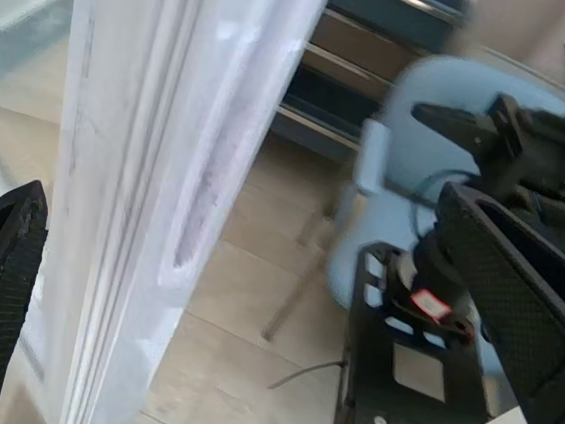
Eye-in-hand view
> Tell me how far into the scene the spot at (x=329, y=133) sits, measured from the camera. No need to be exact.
77 in
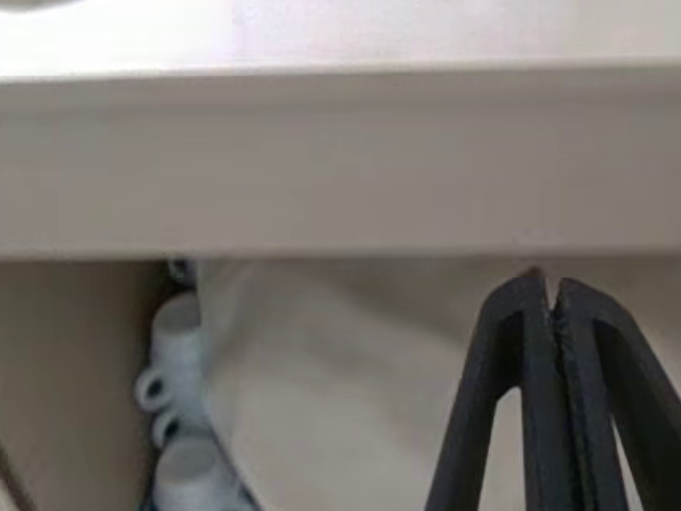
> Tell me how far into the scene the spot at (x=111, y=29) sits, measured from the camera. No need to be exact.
20 in
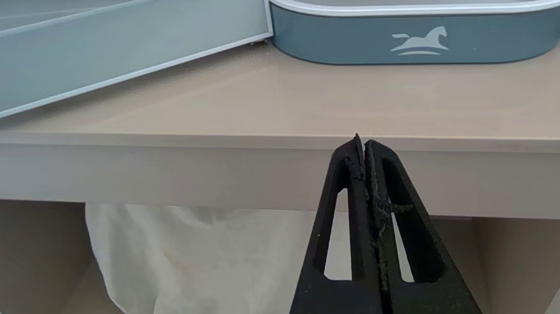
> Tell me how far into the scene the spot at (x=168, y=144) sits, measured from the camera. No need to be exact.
15 in
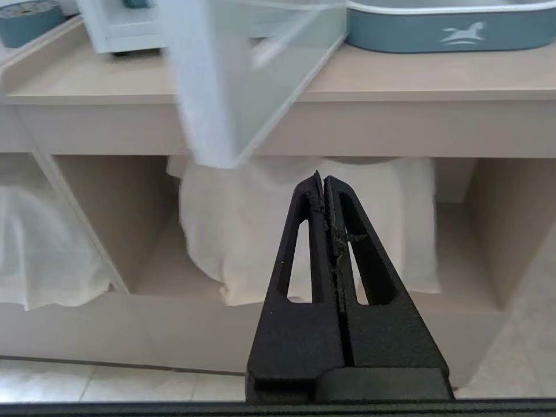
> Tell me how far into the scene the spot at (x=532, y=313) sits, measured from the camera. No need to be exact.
46 in
